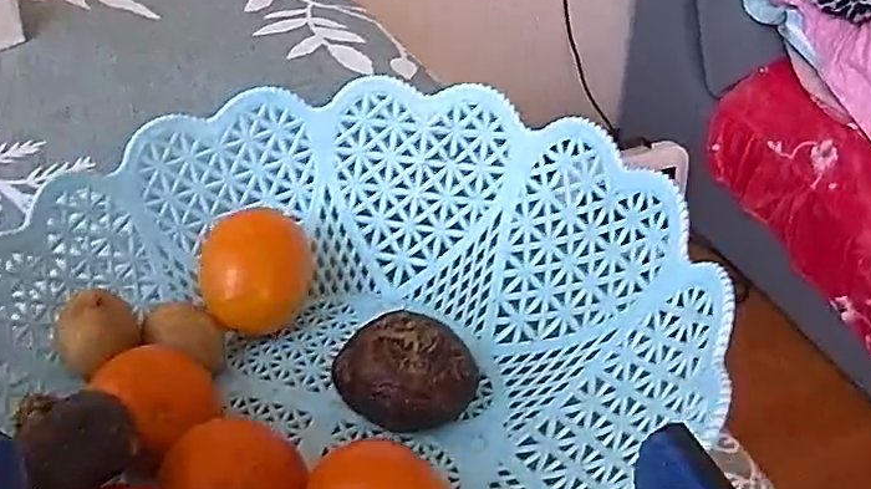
Along the camera's axes, how far is it from the light blue lattice basket located at 549,250 to the dark brown fruit located at 403,368 in each of left/right, up/down and forward/back? -> left 2.0 inches, then down 1.2 inches, then back 1.2 inches
Assess: is the dark brown fruit located at 403,368 narrow enough for a finger spread of 0.7 inches? (yes/no) -> no
